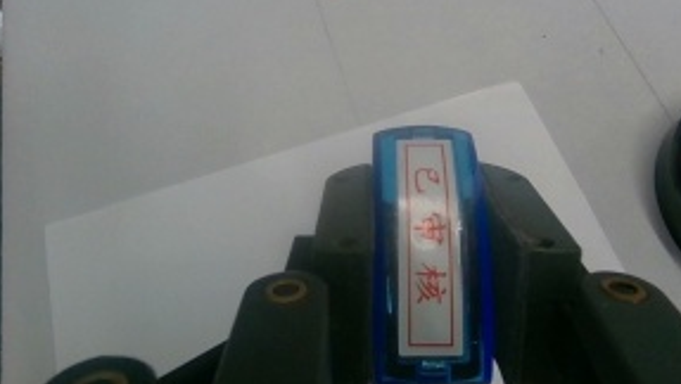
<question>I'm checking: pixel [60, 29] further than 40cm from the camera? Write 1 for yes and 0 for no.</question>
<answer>0</answer>
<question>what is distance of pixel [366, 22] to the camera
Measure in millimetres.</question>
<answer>roughly 173mm</answer>
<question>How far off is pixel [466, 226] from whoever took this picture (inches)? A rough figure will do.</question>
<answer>roughly 3in</answer>
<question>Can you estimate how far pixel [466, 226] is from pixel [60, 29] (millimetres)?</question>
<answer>roughly 164mm</answer>
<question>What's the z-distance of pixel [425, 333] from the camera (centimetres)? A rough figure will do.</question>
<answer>roughly 8cm</answer>
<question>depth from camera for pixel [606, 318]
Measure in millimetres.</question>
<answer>roughly 63mm</answer>
